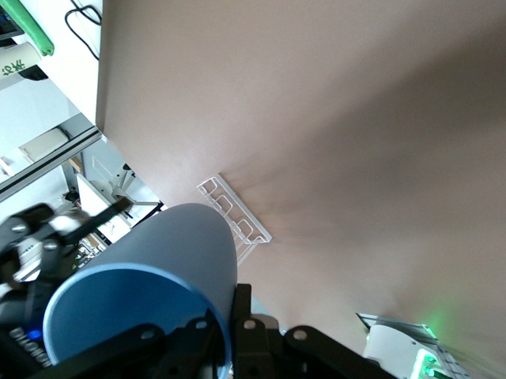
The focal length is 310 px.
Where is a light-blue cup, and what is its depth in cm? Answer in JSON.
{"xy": [169, 272], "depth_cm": 11.0}
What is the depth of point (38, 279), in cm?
30.6
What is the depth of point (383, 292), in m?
0.666
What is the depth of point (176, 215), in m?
0.161
